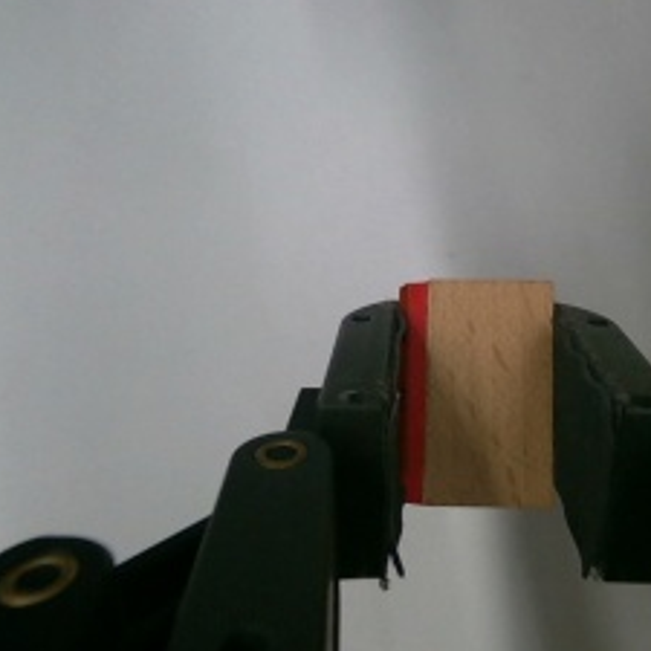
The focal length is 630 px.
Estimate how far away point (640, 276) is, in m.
0.17
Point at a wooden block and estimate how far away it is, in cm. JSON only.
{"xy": [475, 363], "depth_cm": 8.1}
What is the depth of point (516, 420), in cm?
8.0
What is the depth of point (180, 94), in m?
0.19
